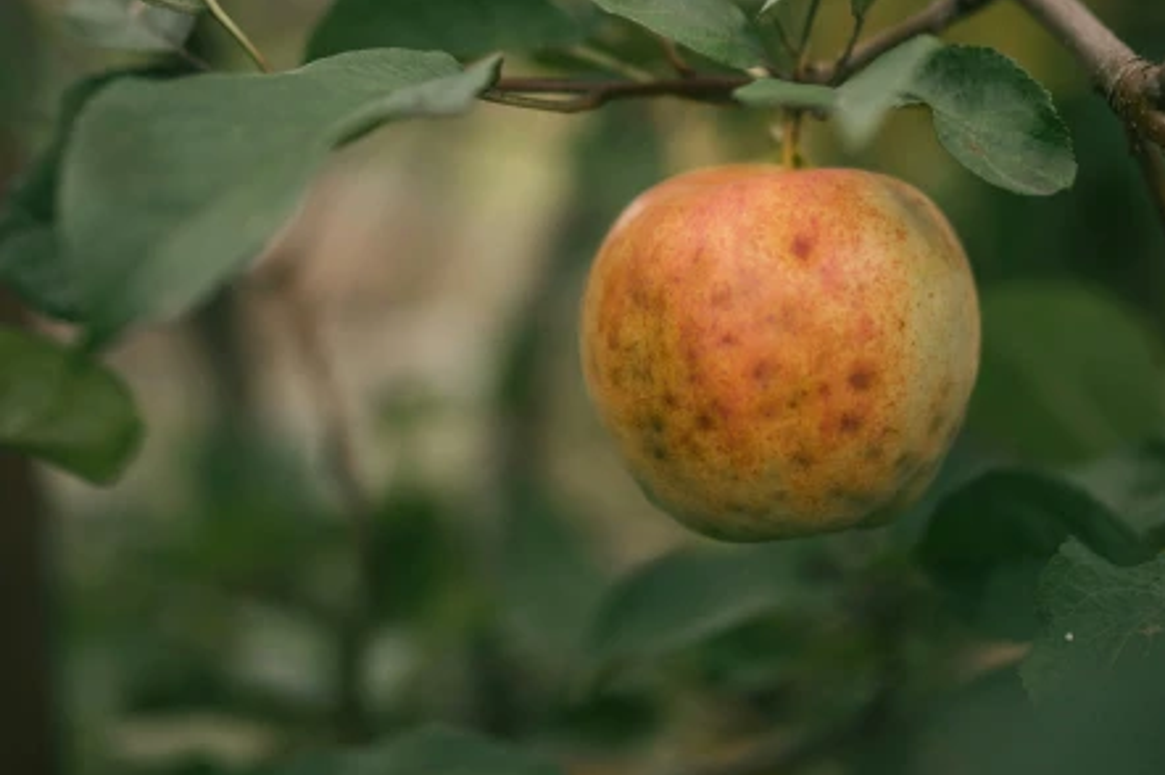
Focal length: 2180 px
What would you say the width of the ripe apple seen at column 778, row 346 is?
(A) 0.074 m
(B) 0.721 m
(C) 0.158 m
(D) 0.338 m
A

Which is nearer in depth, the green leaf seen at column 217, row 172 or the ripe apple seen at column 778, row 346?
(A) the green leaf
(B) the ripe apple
A

